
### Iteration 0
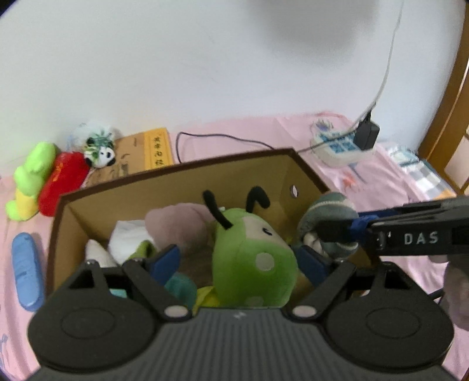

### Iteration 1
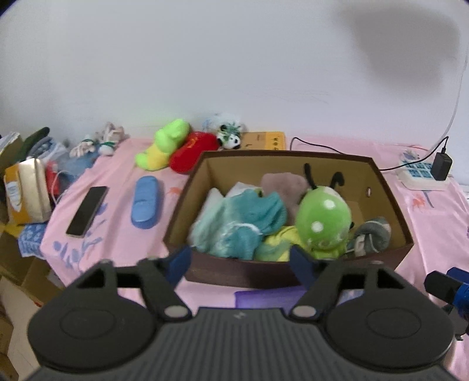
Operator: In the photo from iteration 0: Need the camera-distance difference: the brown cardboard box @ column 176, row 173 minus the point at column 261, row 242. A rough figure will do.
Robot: 3 inches
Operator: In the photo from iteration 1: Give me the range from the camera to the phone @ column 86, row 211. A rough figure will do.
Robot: 18 inches
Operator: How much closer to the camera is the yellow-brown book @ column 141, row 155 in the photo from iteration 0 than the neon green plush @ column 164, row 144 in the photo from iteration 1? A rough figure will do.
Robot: 4 inches
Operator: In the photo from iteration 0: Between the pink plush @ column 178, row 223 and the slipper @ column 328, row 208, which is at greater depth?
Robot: the pink plush
